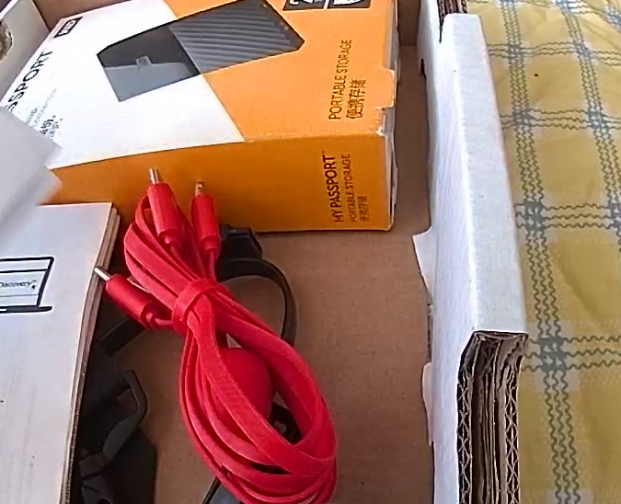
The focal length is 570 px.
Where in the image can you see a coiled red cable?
[231, 367]

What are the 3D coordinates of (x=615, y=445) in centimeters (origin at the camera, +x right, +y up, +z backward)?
(7.5, -4.6, -12.0)

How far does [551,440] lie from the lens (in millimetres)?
124

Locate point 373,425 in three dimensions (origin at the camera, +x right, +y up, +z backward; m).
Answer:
(0.015, -0.042, -0.134)

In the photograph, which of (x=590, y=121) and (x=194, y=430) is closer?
(x=194, y=430)

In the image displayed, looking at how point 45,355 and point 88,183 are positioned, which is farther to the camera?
point 88,183

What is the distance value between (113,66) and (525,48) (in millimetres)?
159

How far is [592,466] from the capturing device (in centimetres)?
11.8

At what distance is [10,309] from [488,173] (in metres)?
0.12

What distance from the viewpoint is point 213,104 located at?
153mm

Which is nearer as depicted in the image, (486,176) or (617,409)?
(486,176)

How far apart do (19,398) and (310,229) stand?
0.09 m

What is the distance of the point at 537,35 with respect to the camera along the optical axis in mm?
221

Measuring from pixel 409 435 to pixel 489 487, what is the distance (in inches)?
2.23

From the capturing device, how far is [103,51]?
18.6 centimetres

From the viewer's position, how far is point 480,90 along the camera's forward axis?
0.365 ft

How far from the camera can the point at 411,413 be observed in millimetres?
134

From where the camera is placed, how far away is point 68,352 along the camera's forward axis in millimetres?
130
